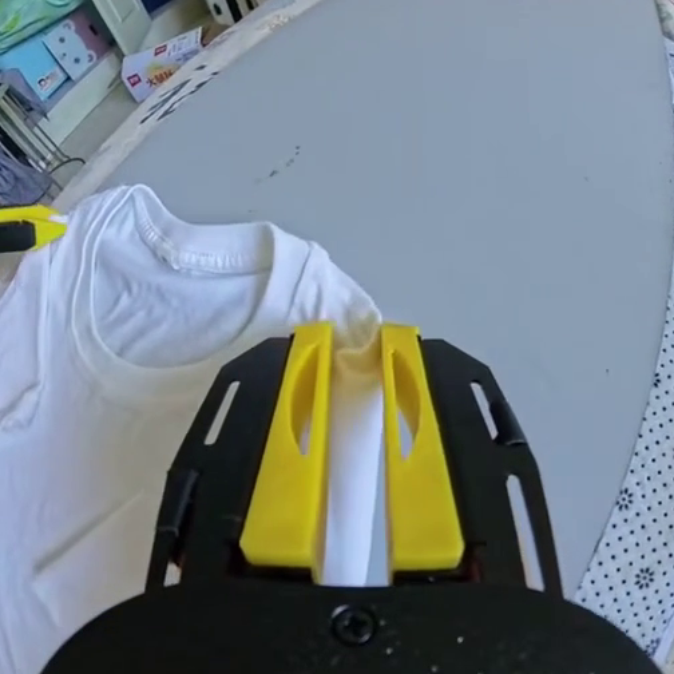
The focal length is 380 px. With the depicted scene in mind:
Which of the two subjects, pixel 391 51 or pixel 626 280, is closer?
pixel 626 280

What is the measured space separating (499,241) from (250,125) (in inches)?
13.14

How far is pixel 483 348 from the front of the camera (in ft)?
0.897

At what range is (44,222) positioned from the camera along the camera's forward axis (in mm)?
368

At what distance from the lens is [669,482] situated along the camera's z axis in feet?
0.653

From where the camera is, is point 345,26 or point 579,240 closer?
point 579,240

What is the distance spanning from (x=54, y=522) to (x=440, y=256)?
0.446 meters

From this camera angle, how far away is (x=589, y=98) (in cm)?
35.4

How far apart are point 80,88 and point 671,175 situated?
322.7 centimetres

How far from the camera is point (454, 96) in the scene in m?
0.387

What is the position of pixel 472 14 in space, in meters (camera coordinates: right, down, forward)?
(0.221, -0.550, 0.480)

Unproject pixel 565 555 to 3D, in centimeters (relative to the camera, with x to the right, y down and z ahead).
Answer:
(15.3, 14.9, 20.3)

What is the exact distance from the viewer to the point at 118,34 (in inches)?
71.28

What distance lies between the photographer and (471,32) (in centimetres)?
45.0

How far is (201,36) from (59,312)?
87.98 inches

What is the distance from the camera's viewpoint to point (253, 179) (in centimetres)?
38.5

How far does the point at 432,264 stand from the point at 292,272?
0.383ft

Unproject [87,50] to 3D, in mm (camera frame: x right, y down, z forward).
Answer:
(-1891, -2114, 1995)

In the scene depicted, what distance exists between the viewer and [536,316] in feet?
0.899

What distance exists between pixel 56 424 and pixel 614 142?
67.2 centimetres

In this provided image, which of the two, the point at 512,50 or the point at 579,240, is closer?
the point at 579,240

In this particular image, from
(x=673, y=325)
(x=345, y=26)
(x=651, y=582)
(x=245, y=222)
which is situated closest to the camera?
(x=651, y=582)

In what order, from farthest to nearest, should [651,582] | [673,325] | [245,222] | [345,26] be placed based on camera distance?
[345,26], [245,222], [673,325], [651,582]
